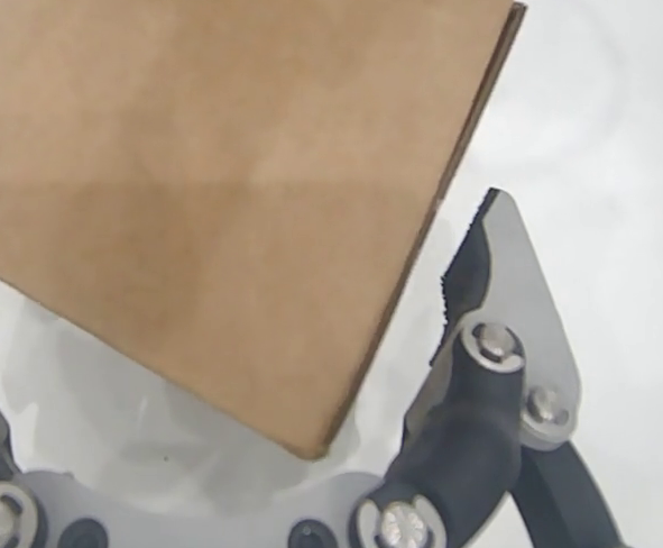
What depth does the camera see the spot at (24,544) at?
The depth is 6 cm.

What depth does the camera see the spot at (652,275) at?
The depth is 17 cm.

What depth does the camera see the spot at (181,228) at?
The depth is 8 cm.

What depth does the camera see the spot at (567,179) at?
The depth is 17 cm.

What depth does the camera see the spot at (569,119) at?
The depth is 18 cm.

